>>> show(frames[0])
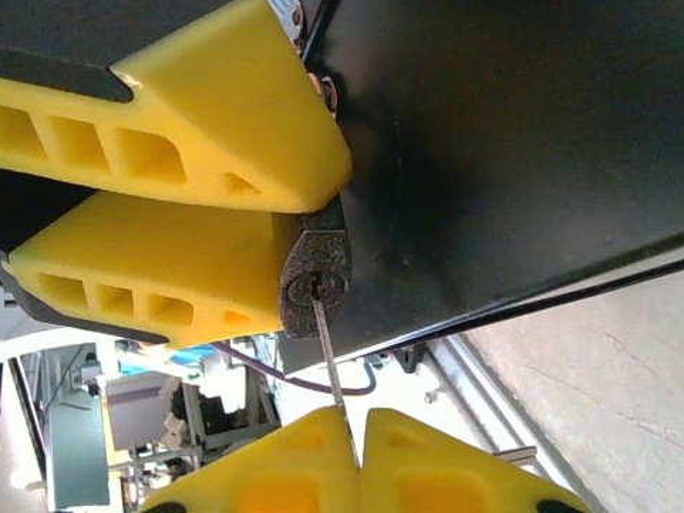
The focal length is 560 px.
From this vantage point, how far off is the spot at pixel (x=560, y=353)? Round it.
~33cm
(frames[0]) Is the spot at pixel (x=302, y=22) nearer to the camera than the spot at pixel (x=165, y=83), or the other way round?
the spot at pixel (x=165, y=83)
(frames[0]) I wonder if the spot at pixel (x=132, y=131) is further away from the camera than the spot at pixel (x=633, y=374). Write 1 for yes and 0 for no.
0
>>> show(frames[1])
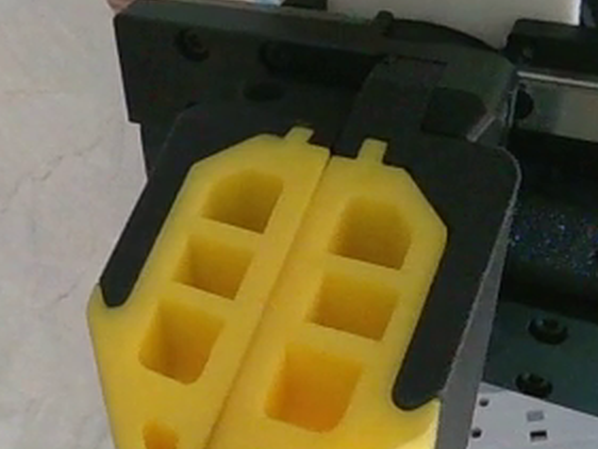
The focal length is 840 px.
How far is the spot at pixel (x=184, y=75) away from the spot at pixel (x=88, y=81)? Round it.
~44cm
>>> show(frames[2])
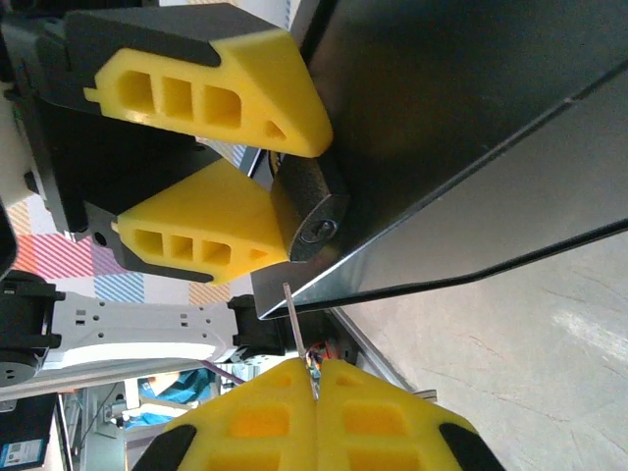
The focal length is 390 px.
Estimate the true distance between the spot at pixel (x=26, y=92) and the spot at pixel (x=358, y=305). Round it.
~41cm
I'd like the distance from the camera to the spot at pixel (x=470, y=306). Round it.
~30cm
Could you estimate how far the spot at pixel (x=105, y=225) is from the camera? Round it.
~14cm
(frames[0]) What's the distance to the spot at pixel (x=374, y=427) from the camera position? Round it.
~8cm
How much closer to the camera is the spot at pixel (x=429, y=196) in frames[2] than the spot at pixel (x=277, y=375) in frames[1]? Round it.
2cm
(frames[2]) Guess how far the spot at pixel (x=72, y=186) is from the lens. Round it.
~13cm
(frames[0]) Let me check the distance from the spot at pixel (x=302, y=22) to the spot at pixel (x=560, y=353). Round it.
~26cm
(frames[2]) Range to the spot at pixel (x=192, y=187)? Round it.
~15cm
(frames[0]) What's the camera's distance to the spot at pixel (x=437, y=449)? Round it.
~8cm
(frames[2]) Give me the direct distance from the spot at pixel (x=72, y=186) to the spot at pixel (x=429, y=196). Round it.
~12cm
